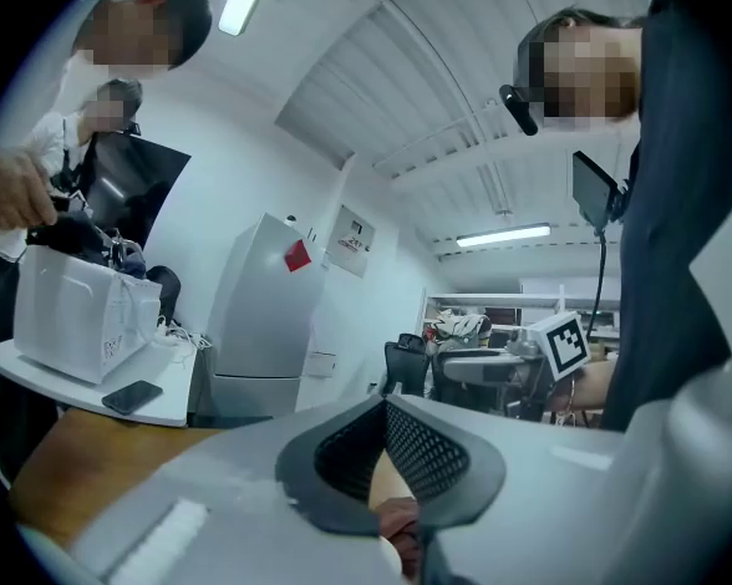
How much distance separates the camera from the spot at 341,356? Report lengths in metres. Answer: Approx. 1.638 m.
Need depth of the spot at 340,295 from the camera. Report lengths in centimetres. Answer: Approx. 164.3 cm.
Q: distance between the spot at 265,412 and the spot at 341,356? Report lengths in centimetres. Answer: Approx. 84.4 cm.
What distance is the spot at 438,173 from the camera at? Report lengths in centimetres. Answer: Approx. 162.8 cm.
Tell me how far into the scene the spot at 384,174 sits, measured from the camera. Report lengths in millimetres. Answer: Approx. 2012 mm.
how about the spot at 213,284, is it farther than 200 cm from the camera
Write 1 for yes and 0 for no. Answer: 0
